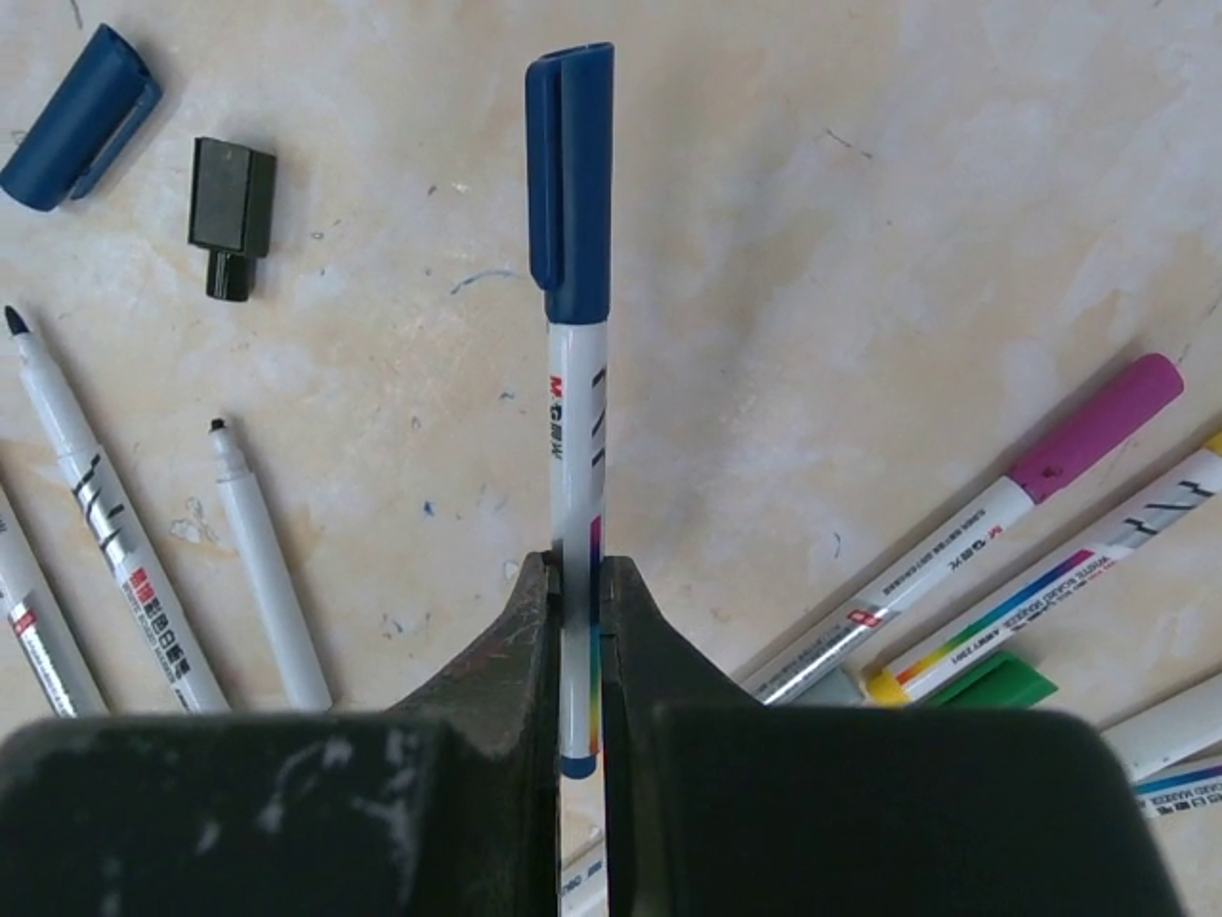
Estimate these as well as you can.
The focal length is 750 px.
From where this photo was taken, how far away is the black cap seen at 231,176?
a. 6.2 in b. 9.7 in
a.
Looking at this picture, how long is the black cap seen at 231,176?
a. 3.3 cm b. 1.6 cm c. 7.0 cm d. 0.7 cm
a.
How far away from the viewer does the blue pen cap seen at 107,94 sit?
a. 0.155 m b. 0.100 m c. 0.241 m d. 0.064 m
a.
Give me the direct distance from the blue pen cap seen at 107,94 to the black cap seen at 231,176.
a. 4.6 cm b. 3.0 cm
b.
